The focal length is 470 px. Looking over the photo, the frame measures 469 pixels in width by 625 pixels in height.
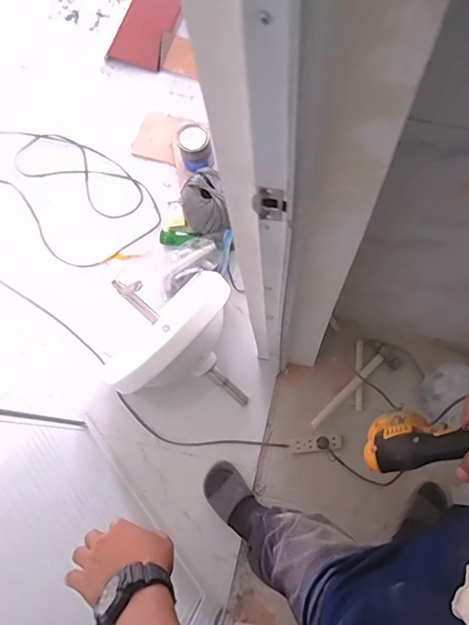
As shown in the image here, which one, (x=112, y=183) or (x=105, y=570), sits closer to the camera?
(x=105, y=570)

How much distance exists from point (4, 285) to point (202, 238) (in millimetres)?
636

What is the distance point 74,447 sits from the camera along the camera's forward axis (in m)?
1.17

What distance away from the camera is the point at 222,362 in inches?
52.58

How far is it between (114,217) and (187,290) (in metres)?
0.40

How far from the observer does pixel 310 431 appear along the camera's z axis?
1334mm

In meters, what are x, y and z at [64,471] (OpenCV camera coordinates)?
(-0.342, 0.326, 1.009)

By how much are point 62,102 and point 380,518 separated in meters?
1.74

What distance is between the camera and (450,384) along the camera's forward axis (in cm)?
127.6

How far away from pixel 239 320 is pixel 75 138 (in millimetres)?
892

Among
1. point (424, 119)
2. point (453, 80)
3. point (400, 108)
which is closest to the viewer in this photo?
point (400, 108)

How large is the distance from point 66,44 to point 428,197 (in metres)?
1.66

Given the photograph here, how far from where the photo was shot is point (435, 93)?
0.53m

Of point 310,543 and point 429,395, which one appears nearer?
point 310,543

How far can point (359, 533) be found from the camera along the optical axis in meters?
1.22

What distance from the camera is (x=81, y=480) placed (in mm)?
1062

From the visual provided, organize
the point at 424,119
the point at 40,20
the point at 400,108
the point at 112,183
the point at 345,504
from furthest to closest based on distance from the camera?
the point at 40,20, the point at 112,183, the point at 345,504, the point at 424,119, the point at 400,108

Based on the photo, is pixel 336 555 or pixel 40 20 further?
pixel 40 20

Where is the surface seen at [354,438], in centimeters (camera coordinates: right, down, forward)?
(34.8, 36.0, 130.3)

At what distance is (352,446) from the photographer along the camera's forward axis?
1.30 m

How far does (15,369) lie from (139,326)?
0.36 m

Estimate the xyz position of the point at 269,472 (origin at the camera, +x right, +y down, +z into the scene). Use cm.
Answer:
(10.5, 44.9, 131.0)

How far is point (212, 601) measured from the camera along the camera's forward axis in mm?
1161
